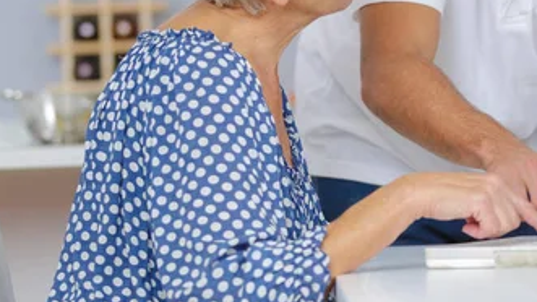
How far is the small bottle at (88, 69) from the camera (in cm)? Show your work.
Edges: (73, 69), (100, 69)
Actual size ~ 7.7 cm
Apparent size = 100 - 73 = 27 px
Focal length ~ 1410 px
Depth = focal length * actual size / apparent size = 1410 * 7.7 / 27 = 402.1 cm
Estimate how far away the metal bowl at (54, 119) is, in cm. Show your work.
Edges: (0, 94), (96, 97)
Actual size ~ 18.7 cm
Apparent size = sqrt((96 - 0)**2 + (97 - 94)**2) = 96 px
Depth = focal length * actual size / apparent size = 1410 * 18.7 / 96 = 274.7 cm
